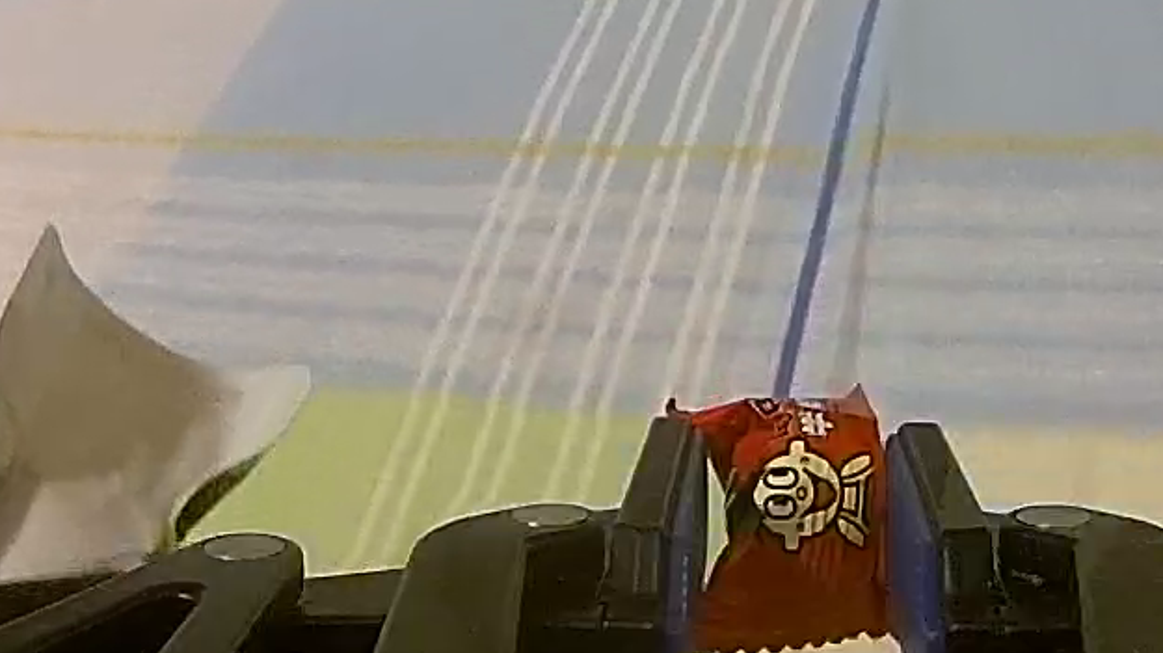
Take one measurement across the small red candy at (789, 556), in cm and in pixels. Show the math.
Actual span ≈ 2.5 cm
Endpoints: (778, 401), (796, 648)
Span in pixels = sqrt((796 - 778)^2 + (648 - 401)^2) = 248 px
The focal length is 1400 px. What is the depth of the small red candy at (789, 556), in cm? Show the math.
Distance = focal length * actual span / span in pixels = 1400 * 2.5 / 248 = 14.1 cm
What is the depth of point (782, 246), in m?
0.29
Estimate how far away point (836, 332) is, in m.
0.27
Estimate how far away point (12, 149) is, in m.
0.37
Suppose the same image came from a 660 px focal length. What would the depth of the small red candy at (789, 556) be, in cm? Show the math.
Distance = focal length * actual span / span in pixels = 660 * 2.5 / 248 = 6.7 cm
